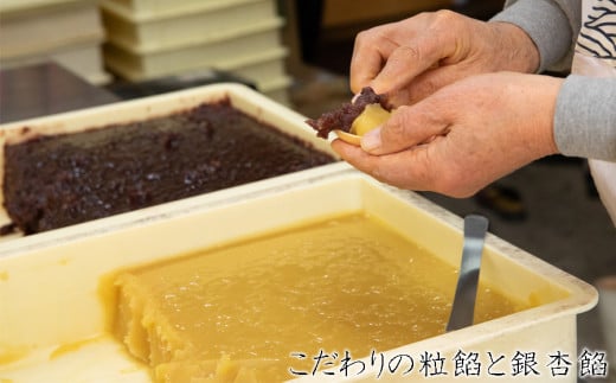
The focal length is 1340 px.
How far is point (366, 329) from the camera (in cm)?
103.3
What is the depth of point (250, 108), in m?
1.469
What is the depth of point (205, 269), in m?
1.137
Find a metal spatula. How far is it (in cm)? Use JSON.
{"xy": [468, 273], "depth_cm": 105.3}
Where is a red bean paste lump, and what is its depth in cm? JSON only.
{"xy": [347, 113], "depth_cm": 106.3}
